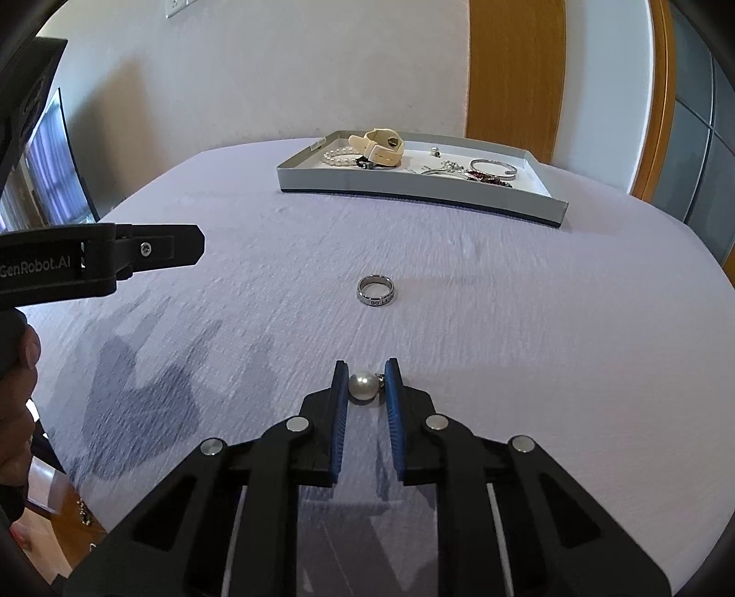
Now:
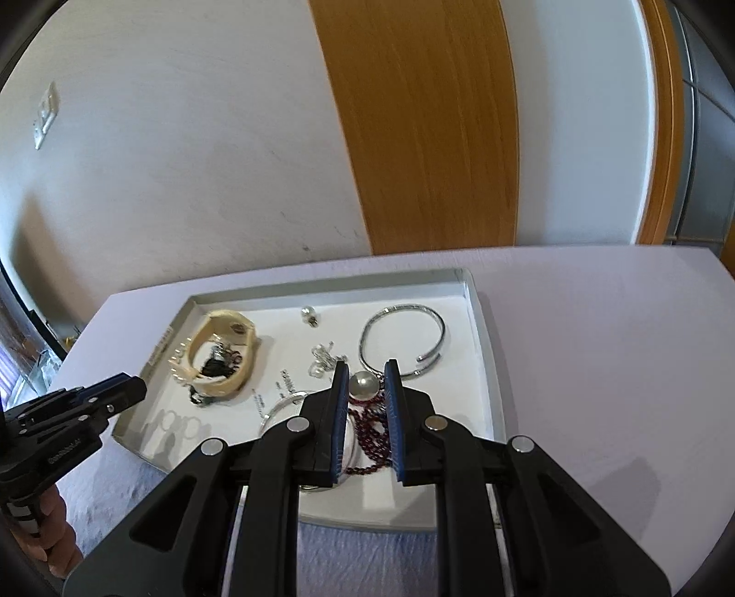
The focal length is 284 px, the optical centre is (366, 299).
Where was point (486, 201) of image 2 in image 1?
[537, 131]
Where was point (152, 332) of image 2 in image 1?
[281, 154]
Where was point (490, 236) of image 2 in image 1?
[536, 153]
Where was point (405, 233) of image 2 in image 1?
[488, 136]
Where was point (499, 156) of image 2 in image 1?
[548, 108]
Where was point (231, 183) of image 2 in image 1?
[380, 77]
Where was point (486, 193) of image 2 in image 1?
[538, 126]
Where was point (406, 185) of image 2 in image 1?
[495, 109]
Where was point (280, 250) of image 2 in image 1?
[398, 130]
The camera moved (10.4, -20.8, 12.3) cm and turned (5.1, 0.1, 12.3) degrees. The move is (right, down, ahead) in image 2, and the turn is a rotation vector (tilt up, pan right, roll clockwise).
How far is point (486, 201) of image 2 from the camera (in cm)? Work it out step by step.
In image 1: (537, 131)
Lens distortion: too large to triangulate
Estimated depth: about 25.2 cm
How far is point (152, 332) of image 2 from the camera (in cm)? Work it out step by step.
In image 1: (281, 154)
Lens distortion: too large to triangulate
Estimated depth: about 29.8 cm
